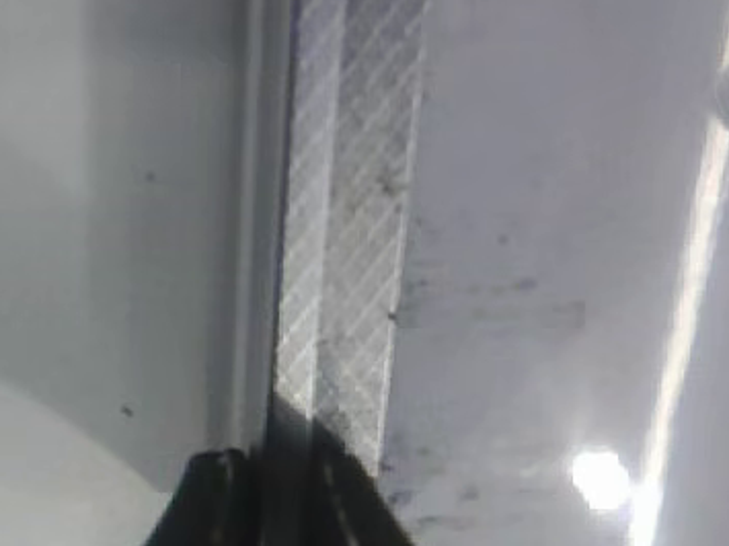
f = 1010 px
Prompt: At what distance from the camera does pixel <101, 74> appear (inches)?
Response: Its depth is about 4.2 in.

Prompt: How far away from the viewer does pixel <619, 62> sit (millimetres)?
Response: Somewhere near 123 mm.

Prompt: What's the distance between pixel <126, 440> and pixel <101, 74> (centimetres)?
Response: Approximately 4.7 cm.

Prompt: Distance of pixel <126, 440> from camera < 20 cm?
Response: yes

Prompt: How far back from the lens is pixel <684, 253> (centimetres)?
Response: Its depth is about 13.7 cm.

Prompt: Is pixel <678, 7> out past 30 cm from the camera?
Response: no

